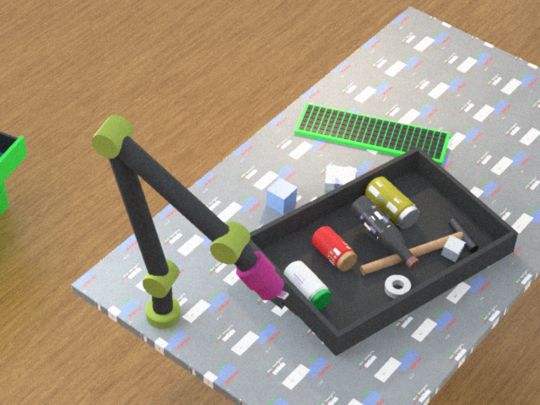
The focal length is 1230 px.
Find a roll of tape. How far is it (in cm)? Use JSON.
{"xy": [399, 282], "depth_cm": 316.7}
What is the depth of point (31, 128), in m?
4.631
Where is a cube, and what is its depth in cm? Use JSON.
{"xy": [281, 196], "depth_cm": 331.0}
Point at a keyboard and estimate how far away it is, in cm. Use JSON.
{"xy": [370, 132], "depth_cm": 355.5}
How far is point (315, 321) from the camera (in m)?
3.027
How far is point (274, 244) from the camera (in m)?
3.264
